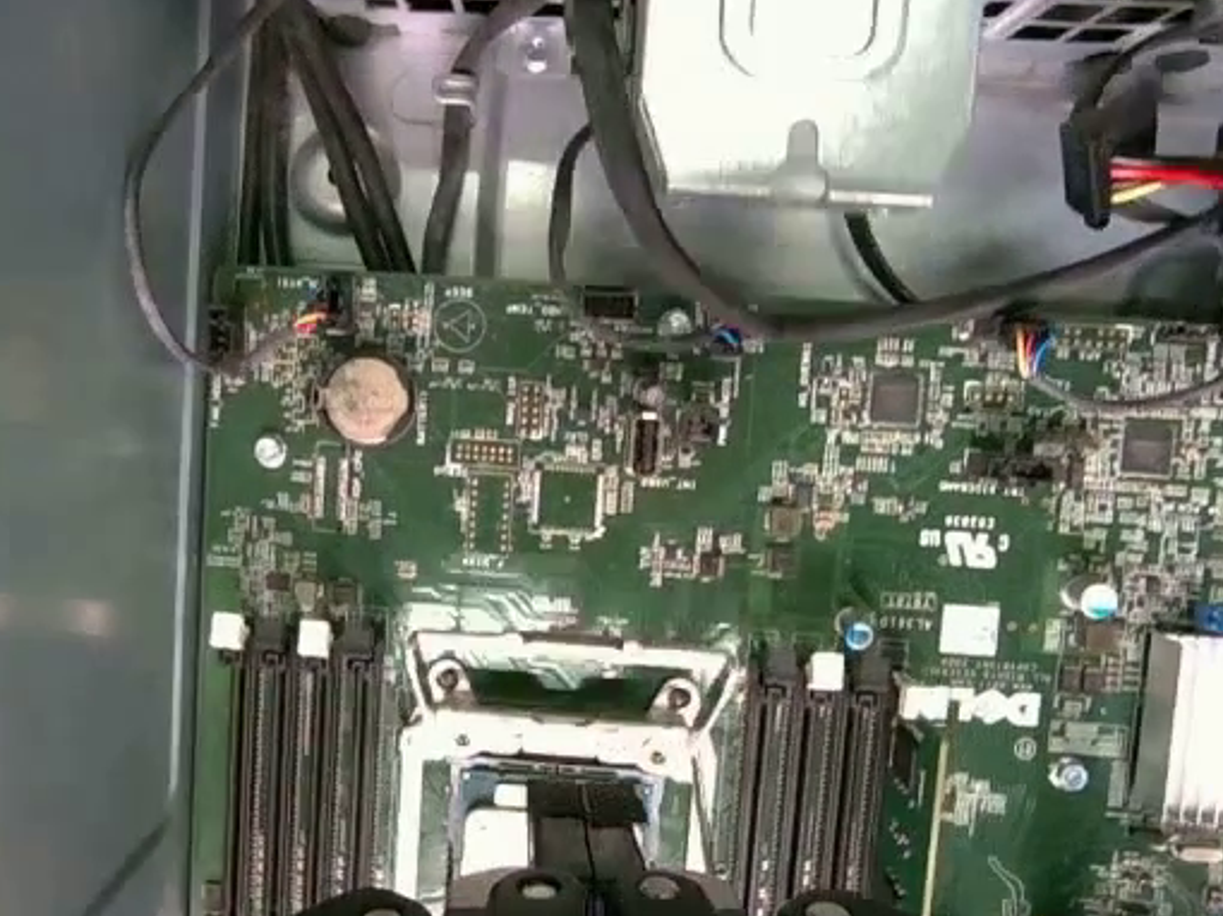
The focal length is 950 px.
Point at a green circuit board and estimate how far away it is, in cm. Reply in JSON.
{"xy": [734, 495], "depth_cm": 22.3}
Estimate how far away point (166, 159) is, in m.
0.203
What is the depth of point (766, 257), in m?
0.232
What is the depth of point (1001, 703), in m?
0.222
